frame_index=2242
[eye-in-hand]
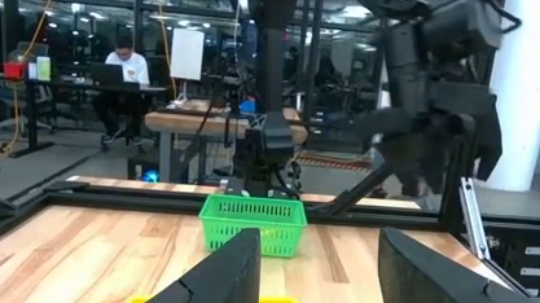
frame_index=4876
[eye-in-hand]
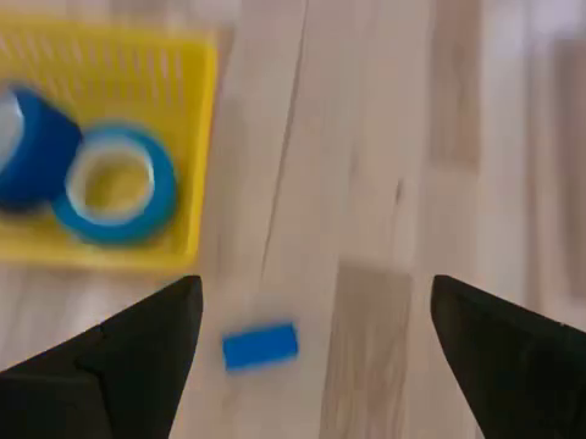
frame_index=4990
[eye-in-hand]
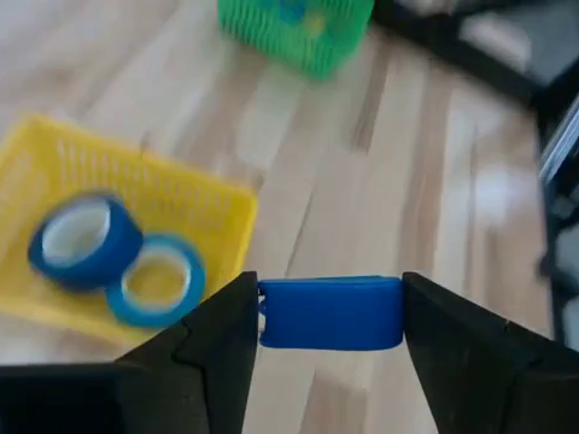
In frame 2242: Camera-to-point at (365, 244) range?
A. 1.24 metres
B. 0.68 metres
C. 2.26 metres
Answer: B.
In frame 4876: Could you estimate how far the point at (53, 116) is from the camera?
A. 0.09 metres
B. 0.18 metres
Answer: B.
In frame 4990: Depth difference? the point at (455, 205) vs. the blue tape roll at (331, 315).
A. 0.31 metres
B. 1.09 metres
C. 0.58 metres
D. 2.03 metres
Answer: A.
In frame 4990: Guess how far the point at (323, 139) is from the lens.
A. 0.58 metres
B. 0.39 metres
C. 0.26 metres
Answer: B.
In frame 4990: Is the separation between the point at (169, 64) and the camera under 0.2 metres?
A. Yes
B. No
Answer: B.
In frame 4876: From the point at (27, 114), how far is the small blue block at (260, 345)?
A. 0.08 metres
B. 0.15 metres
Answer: B.
